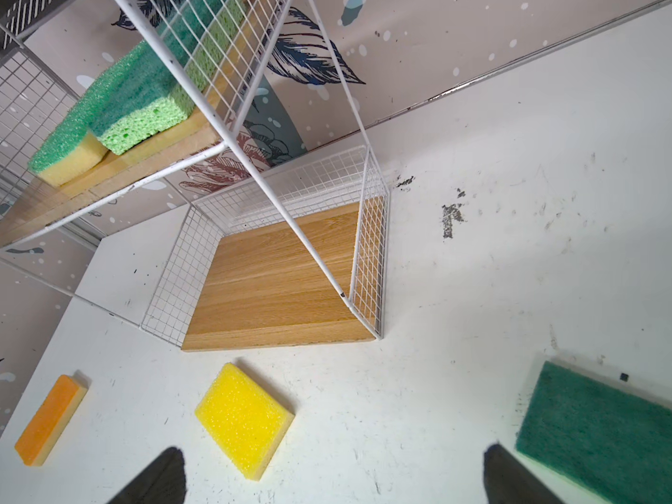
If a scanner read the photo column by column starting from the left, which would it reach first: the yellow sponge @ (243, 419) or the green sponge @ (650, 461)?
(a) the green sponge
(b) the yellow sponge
(b) the yellow sponge
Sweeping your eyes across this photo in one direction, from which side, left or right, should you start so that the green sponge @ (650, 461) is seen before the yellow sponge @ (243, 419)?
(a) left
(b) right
(b) right
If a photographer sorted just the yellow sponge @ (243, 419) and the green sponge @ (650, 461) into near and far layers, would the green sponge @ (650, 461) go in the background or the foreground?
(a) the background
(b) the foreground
(b) the foreground
